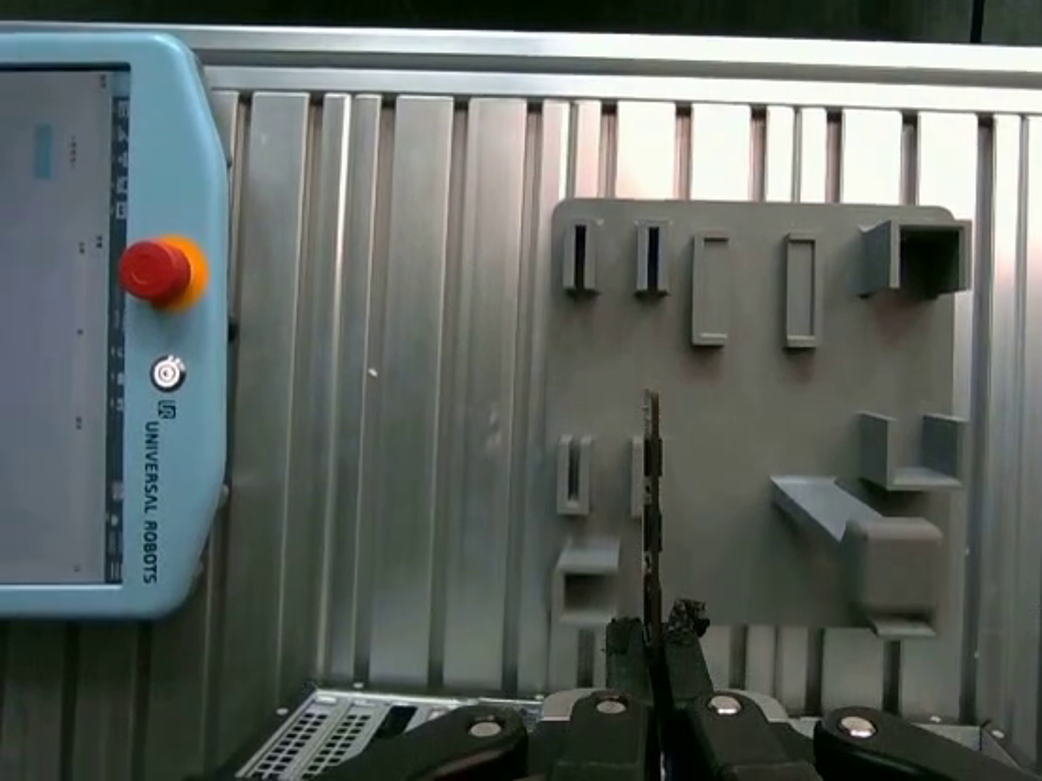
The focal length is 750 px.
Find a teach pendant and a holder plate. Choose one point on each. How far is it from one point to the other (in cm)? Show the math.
Teach pendant: at (85, 310), depth: about 37.1 cm
Holder plate: at (756, 444), depth: about 38.3 cm
Offset across the image: about 34.4 cm
Depth offset = 38.3 - 37.1 = 1.2 cm
Distance = sqrt(offset across the image^2 + depth offset^2) = sqrt(34.4^2 + 1.2^2) = 34.4 cm
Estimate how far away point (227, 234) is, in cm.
37.3
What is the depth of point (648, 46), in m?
0.395
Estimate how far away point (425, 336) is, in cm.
39.5
